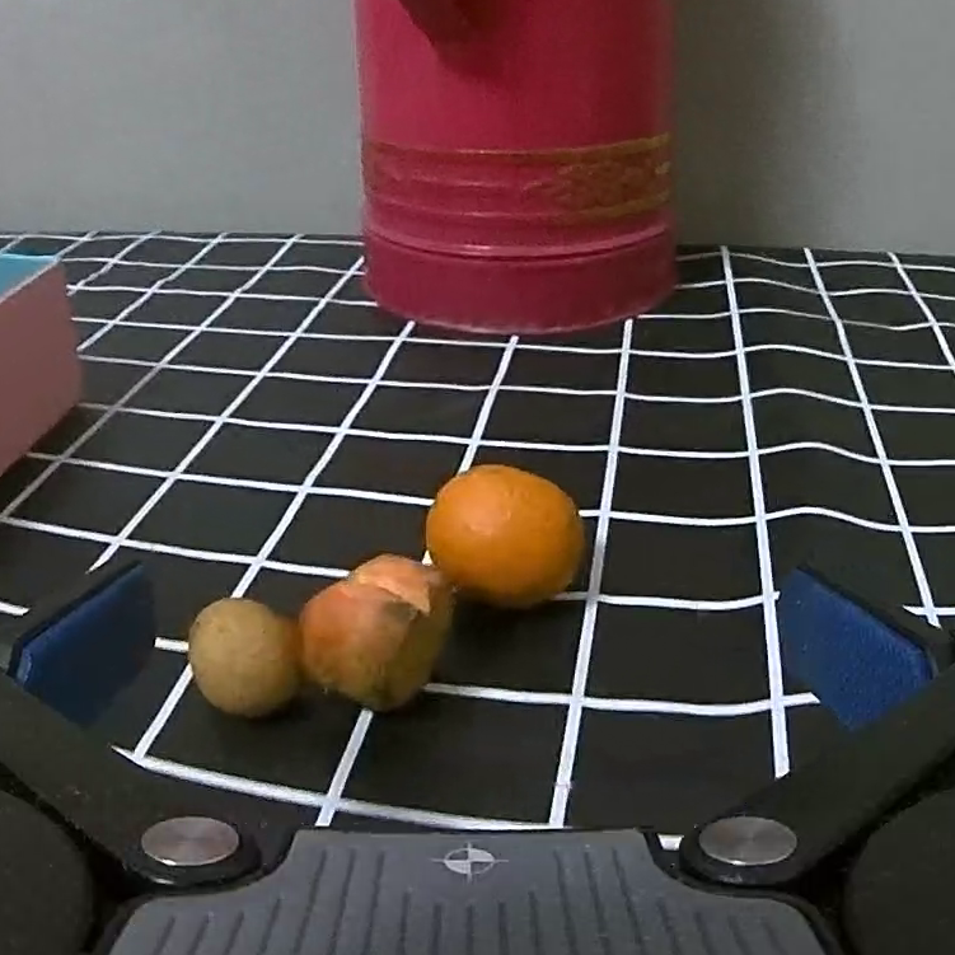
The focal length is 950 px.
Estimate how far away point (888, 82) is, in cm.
47.0
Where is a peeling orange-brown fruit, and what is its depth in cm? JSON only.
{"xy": [379, 631], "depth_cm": 19.3}
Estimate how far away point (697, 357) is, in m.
0.374
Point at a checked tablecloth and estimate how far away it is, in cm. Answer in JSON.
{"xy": [917, 427], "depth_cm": 31.5}
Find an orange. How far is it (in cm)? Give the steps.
Pixel: (506, 535)
Opposite edges: (429, 512), (581, 560)
Size in pixels = √((581 - 429)² + (560 - 512)²) = 159 px
Real size ≈ 3.9 cm
Distance from the camera = focal length · real size / size in pixels = 950 · 3.9 / 159 = 23.3 cm
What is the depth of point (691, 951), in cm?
4.6
